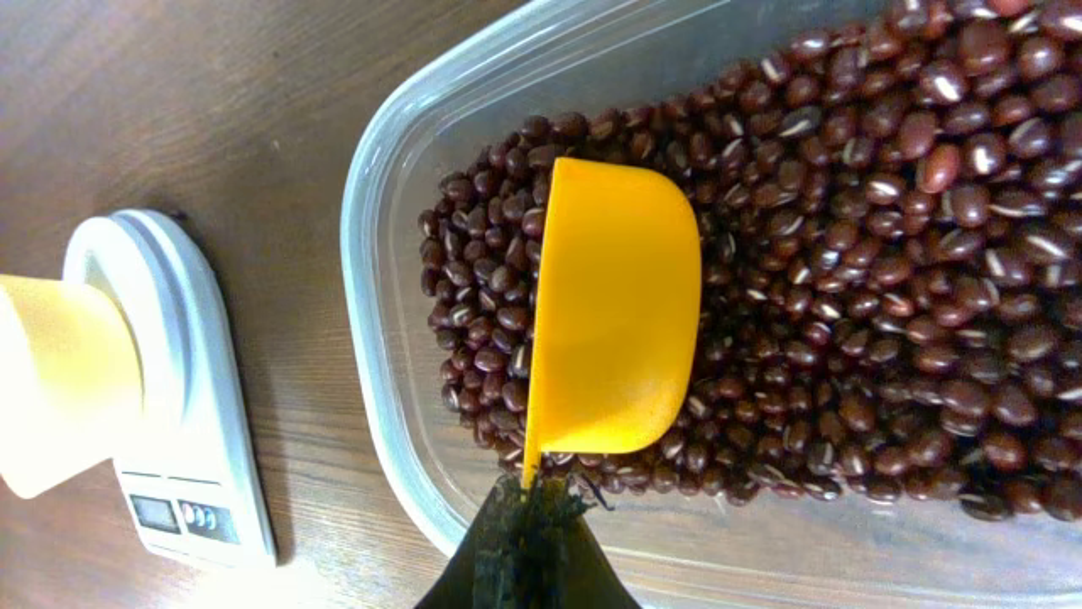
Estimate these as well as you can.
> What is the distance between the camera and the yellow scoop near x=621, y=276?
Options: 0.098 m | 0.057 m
0.098 m
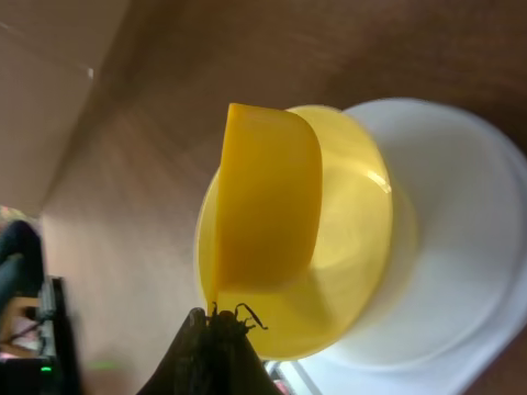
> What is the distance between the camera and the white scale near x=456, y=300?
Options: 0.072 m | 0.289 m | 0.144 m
0.144 m
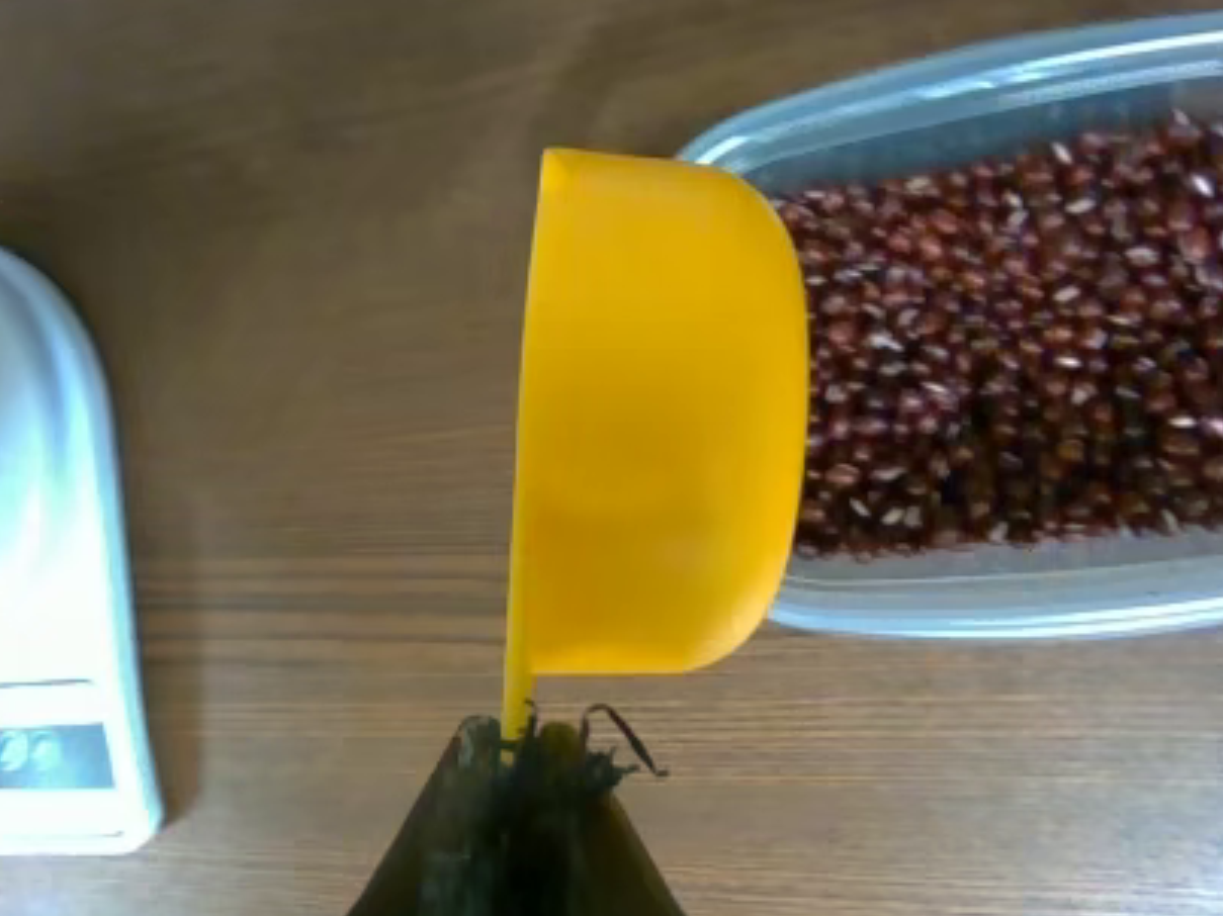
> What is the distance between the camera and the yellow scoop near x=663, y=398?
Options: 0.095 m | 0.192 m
0.095 m
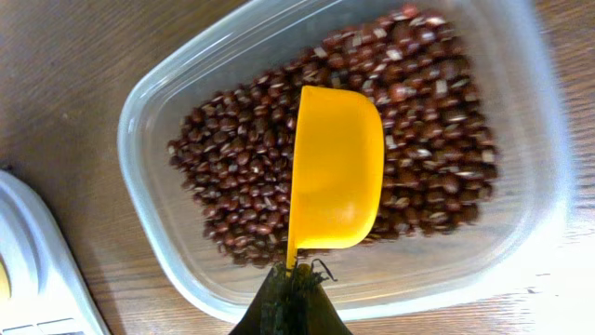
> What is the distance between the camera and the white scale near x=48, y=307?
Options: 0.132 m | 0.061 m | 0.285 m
0.285 m
